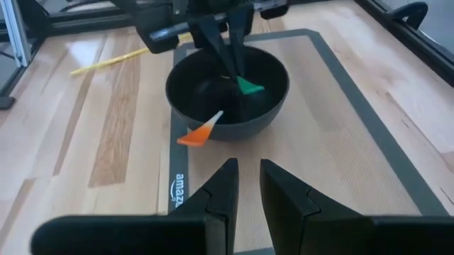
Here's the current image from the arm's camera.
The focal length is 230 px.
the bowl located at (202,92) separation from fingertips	23 cm.
